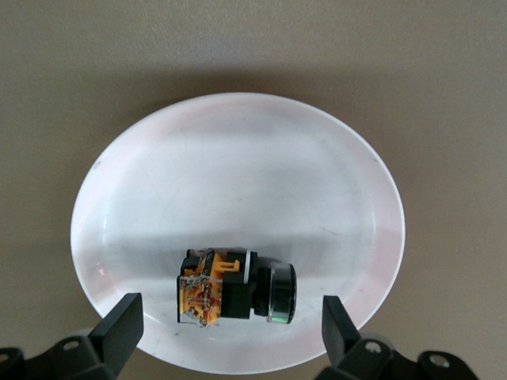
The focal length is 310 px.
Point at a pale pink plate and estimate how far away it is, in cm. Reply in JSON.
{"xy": [238, 158], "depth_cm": 16.3}
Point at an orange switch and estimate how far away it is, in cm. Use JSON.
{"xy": [230, 286], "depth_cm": 16.3}
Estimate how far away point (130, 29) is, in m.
0.14
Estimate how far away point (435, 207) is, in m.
0.19
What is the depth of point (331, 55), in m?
0.15
